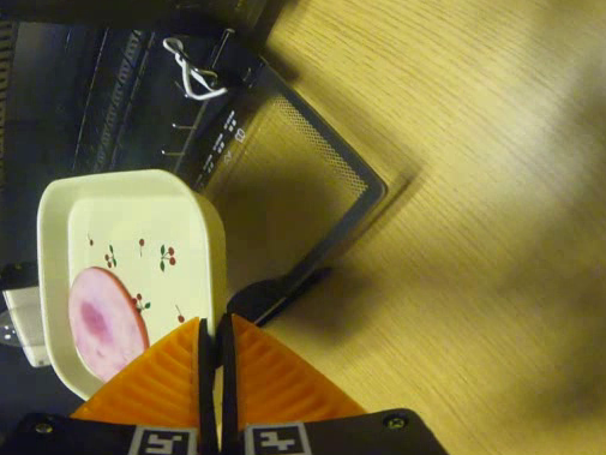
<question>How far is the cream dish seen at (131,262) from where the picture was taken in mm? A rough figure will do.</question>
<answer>180</answer>
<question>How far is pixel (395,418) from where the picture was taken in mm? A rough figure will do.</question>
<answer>79</answer>
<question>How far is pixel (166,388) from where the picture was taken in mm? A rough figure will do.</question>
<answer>97</answer>
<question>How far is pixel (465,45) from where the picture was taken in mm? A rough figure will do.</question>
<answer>152</answer>
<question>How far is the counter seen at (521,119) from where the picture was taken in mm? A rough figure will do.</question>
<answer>148</answer>
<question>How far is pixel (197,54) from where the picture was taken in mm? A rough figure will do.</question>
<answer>192</answer>
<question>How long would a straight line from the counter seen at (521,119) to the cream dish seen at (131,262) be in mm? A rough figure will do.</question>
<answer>203</answer>
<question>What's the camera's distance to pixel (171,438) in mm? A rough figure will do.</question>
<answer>69</answer>
